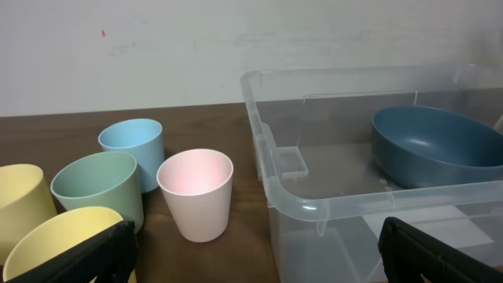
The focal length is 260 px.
Input: 6.1 cm forward along the gripper axis — would that still leave it short of the yellow cup near (27, 204)? True or false?
Output: True
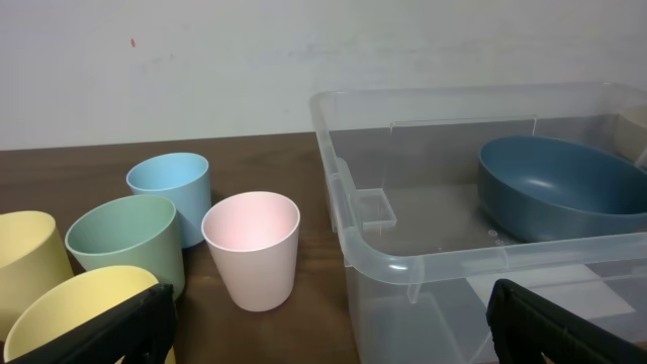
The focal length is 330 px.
Input: 20 cm forward along the gripper axis — would that still leave it short of the dark blue bowl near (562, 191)? True or false?
Output: True
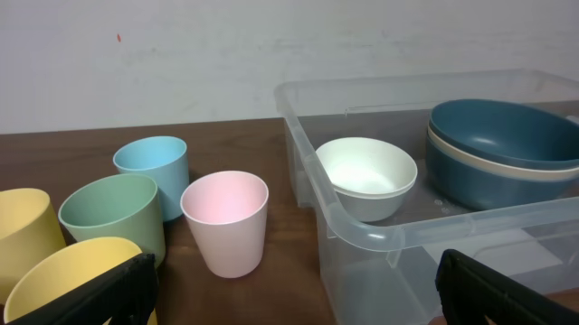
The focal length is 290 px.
Input: 5 cm forward along the gripper axis — would that still leave it short of the yellow cup near (31, 235)? True or false?
Output: True
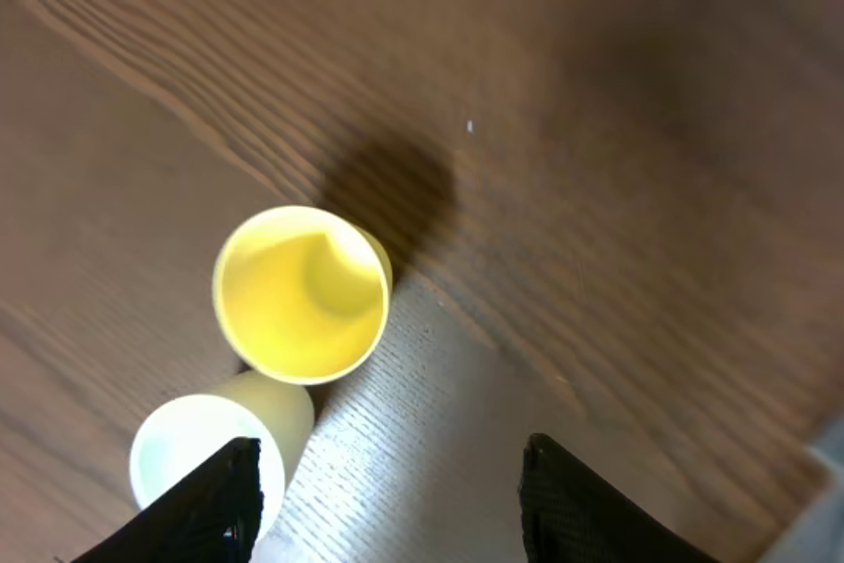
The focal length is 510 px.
Input: 9.2 cm forward along the gripper axis — would that still leave it short of the yellow cup? True or false?
Output: True
